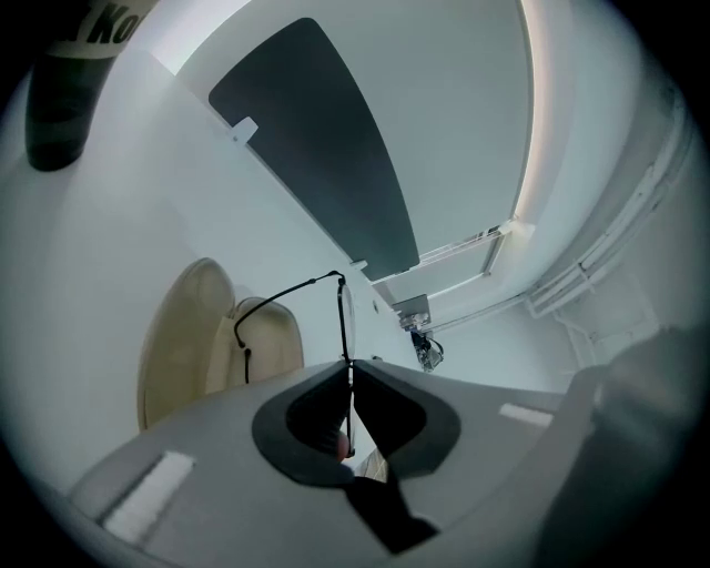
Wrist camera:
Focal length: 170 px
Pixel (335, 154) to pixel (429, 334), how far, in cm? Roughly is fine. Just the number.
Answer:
239
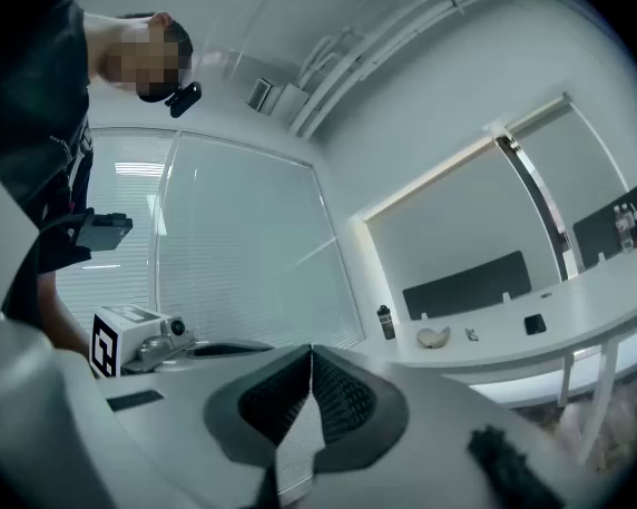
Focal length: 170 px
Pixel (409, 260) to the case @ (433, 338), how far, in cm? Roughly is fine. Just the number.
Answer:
74
